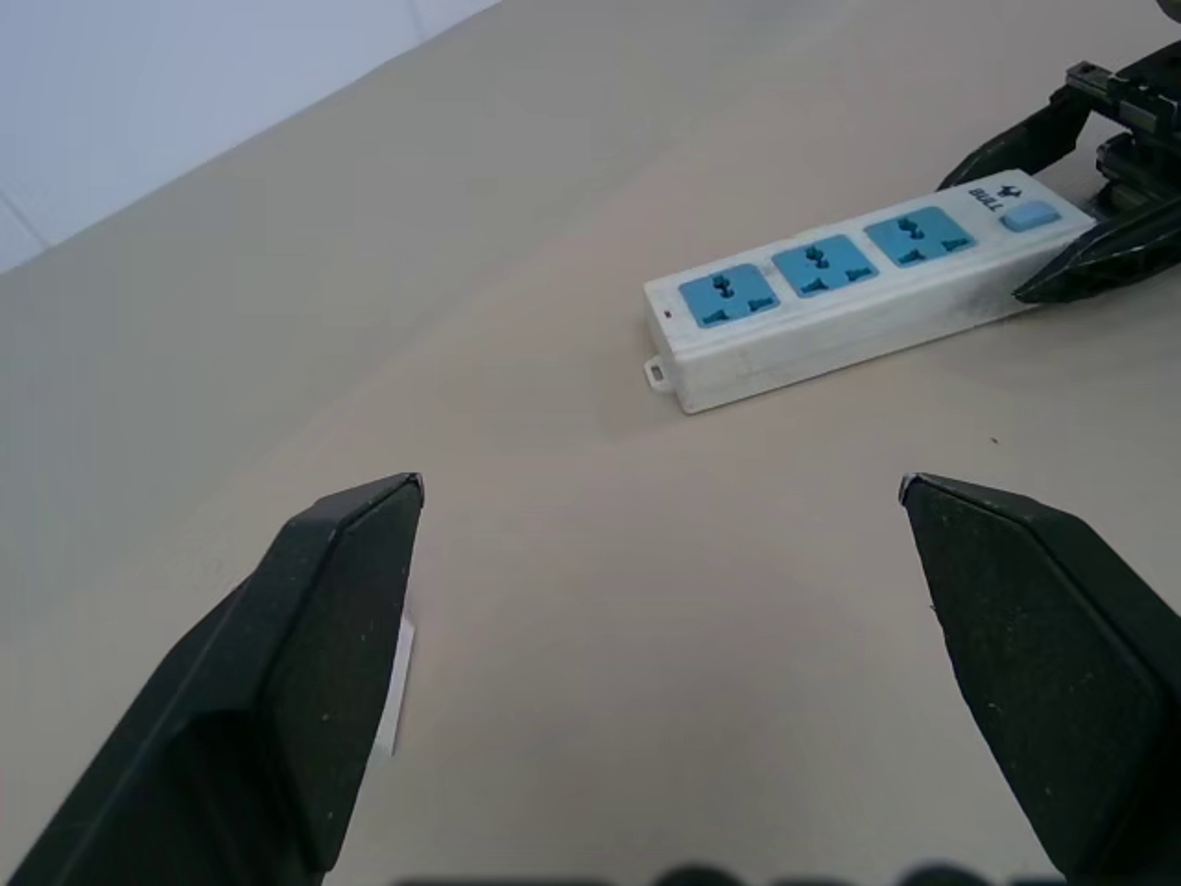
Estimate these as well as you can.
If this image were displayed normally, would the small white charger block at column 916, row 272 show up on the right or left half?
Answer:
right
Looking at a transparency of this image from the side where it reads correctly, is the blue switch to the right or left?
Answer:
right
